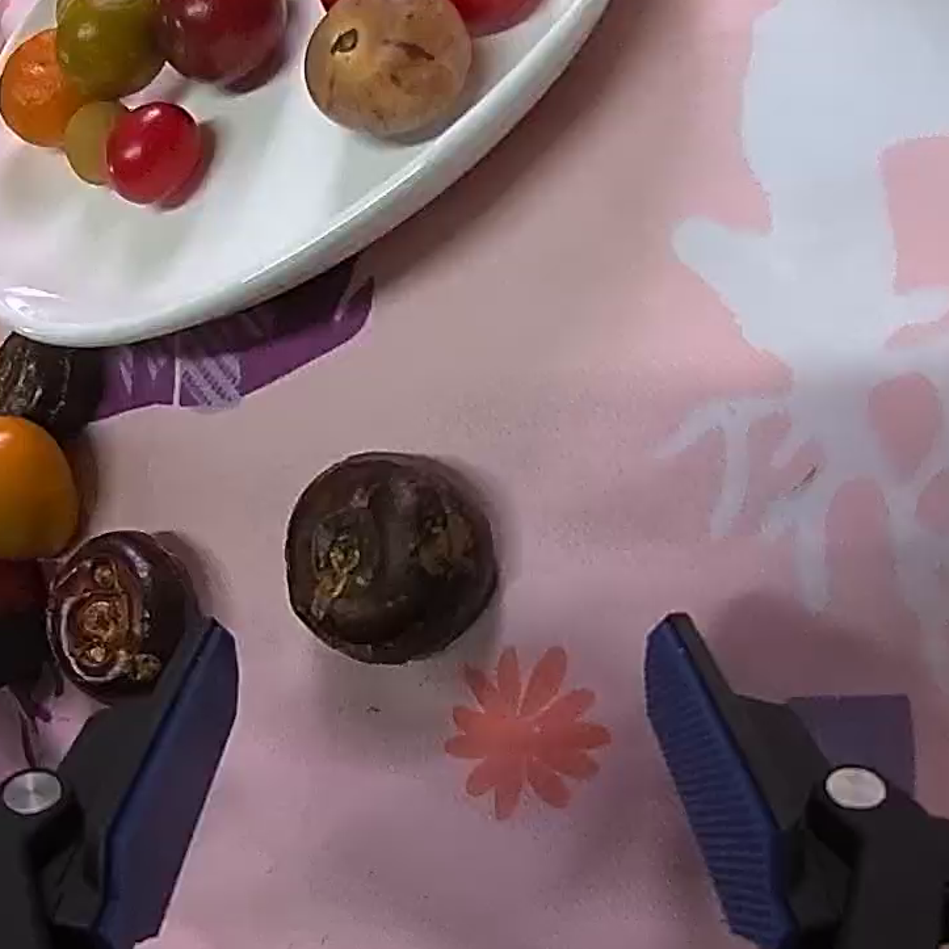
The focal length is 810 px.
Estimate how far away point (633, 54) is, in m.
0.184
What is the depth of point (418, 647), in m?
0.153
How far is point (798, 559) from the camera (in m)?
0.137
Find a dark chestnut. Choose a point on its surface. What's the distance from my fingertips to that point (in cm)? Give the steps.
Where the fingertips would meet: pixel (453, 650), depth ≈ 12.9 cm
Dark chestnut: pixel (391, 555), depth ≈ 15.0 cm
Ahead = object depth - fingertip depth = 15.0 - 12.9 = 2.1 cm
Right of the fingertips ≈ -1.1 cm
Down from the fingertips ≈ -1.2 cm
Straight-line distance = √(ahead² + right² + down²) = √(2.1² + (-1.1)² + (-1.2)²) = 2.7 cm
